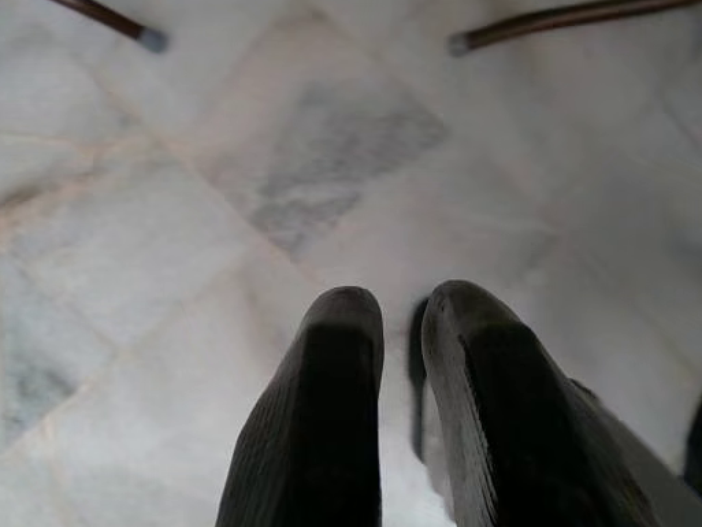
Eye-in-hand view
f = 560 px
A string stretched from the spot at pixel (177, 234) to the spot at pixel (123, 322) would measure 12.9 cm.
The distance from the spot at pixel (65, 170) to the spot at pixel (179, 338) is 26.7 cm.
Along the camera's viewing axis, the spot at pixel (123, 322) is 69.2 cm out.
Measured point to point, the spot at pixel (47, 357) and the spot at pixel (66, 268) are 11.5 cm apart.
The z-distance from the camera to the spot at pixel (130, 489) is 68.2 cm.
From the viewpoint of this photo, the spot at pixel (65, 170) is 71.4 cm away.
